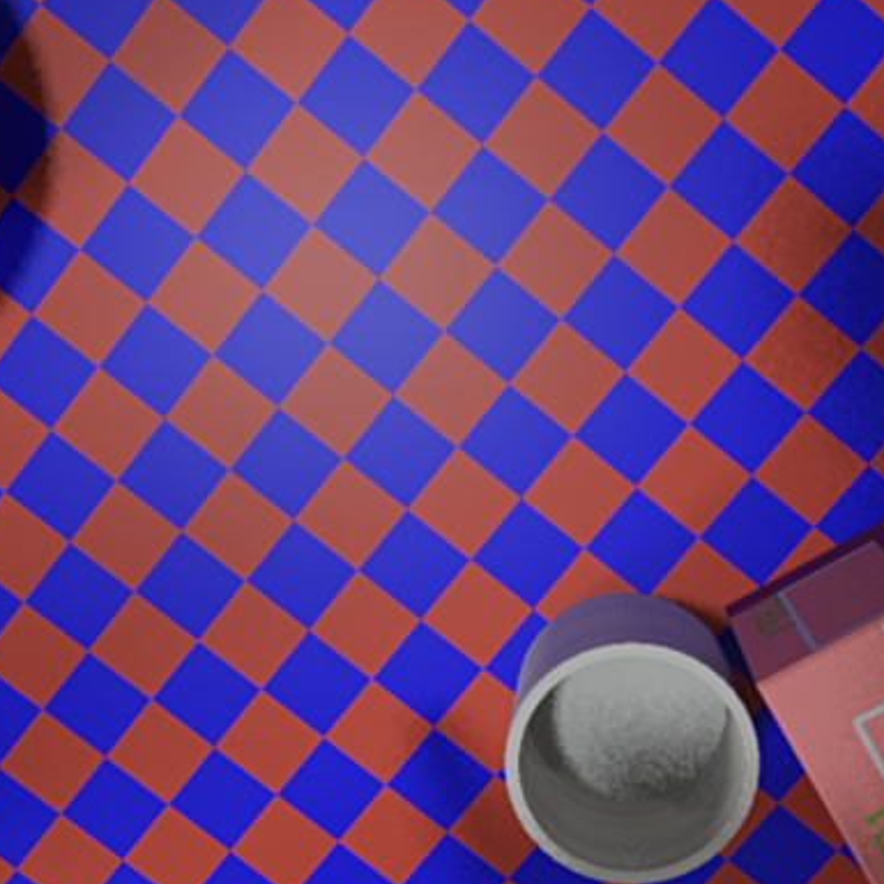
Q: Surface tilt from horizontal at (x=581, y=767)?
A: 0 degrees
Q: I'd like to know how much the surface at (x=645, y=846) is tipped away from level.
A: 90 degrees
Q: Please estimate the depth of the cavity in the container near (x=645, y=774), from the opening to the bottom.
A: 2.8 centimetres
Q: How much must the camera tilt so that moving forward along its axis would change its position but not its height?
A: 79 degrees
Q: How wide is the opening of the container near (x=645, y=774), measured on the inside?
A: 3.9 centimetres
